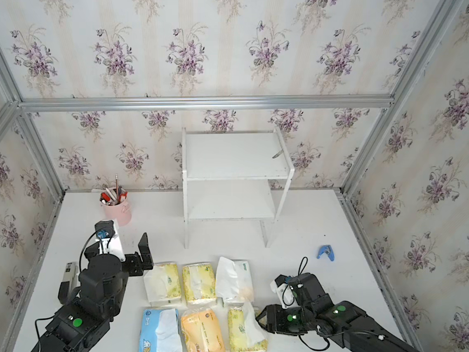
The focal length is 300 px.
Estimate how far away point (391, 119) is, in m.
0.999
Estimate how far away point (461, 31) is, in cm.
75.6
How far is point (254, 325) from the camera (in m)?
0.804
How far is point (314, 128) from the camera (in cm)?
107.3
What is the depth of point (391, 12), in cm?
80.6
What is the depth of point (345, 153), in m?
1.147
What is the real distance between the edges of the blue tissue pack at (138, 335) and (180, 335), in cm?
11.4
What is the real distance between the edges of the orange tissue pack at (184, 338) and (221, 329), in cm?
10.5
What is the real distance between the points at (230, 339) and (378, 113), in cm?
87.8
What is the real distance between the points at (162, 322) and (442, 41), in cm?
107.3
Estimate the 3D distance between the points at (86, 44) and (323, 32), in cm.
66.7
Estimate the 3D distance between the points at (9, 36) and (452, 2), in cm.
114.7
